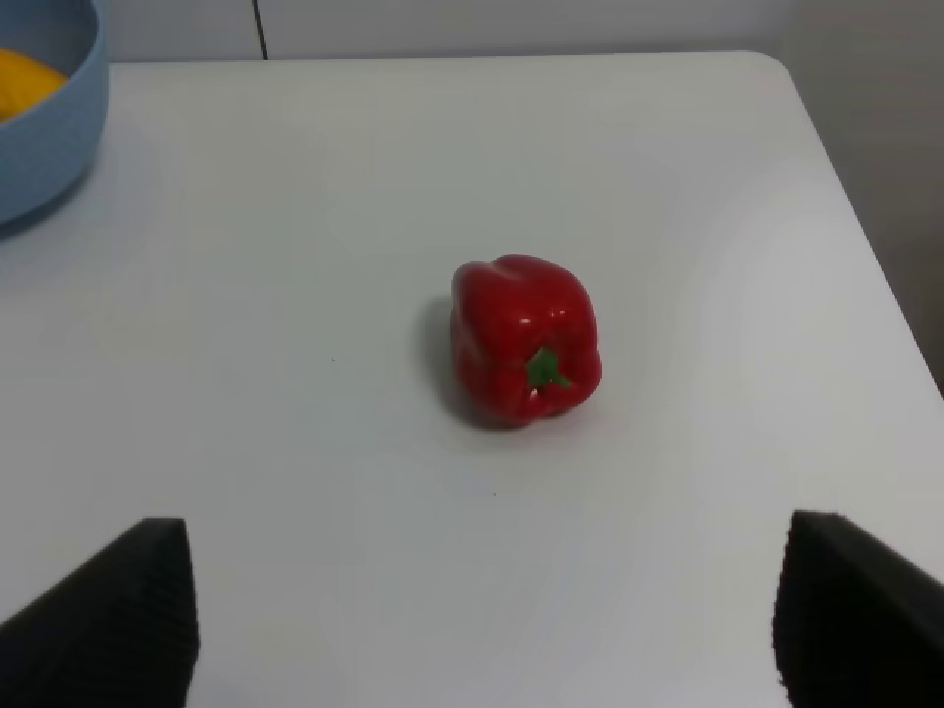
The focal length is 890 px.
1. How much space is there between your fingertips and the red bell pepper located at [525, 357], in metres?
0.318
